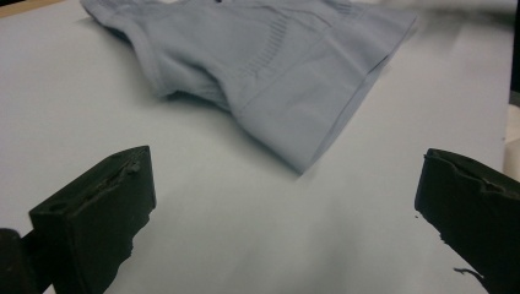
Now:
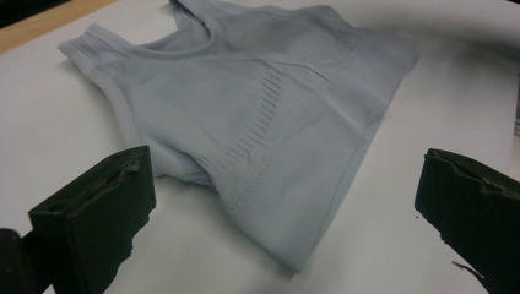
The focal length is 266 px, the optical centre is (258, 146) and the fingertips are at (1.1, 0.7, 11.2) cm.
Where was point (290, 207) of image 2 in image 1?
[294, 118]
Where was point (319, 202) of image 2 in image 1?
[322, 120]
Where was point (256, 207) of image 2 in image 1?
[263, 111]
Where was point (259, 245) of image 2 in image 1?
[264, 146]
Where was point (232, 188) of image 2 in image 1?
[241, 94]
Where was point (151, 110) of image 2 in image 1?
[166, 37]
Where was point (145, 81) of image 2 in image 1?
[161, 18]
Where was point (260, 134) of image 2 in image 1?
[267, 60]
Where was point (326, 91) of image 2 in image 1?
[330, 34]
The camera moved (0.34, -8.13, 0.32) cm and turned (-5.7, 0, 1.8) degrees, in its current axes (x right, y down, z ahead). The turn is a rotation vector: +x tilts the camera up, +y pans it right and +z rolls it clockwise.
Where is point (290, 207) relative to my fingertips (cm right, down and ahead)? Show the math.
Match in image 1: (294, 118)
Lens distortion: small
With the camera's turn undone = (294, 118) rotated by (5.7, 0, -1.8) degrees = (293, 90)
Parallax in y = 90 − 207 = -117 px
Pixels from centre = 90 − 146 = -56 px
Depth = (focal length × move down − pixels from centre × move ahead) ÷ parallax = (266 × (-8.13) − (-56) × 0.32) ÷ (-117) = (-2162.58 − (-17.92)) ÷ (-117) = -2144.66 ÷ (-117) = 18.3 cm
Right of the camera = (x − centre x) × depth ÷ focal length = (290 − 258) × 18.3 ÷ 266 = 2.2 cm
Down from the camera = (y − centre y) × depth ÷ focal length = (207 − 146) × 18.3 ÷ 266 = 4.2 cm
From the fingertips = (right, down, depth) − fingertips = (2.2, 4.2, 18.3) − (1.1, 0.7, 11.2) = (1.1, 3.5, 7.1) cm
Between the fingers? no
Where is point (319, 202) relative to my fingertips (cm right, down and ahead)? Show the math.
Match in image 1: (322, 120)
Lens distortion: small
With the camera's turn undone = (322, 120) rotated by (5.7, 0, -1.8) degrees = (322, 91)
Parallax in y = 91 − 202 = -111 px
Pixels from centre = 91 − 146 = -55 px
Depth = (focal length × move down − pixels from centre × move ahead) ÷ parallax = (266 × (-8.13) − (-55) × 0.32) ÷ (-111) = (-2162.58 − (-17.6)) ÷ (-111) = -2144.98 ÷ (-111) = 19.3 cm
Right of the camera = (x − centre x) × depth ÷ focal length = (319 − 258) × 19.3 ÷ 266 = 4.4 cm
Down from the camera = (y − centre y) × depth ÷ focal length = (202 − 146) × 19.3 ÷ 266 = 4.1 cm
From the fingertips = (right, down, depth) − fingertips = (4.4, 4.1, 19.3) − (1.1, 0.7, 11.2) = (3.3, 3.4, 8.1) cm
Between the fingers? no
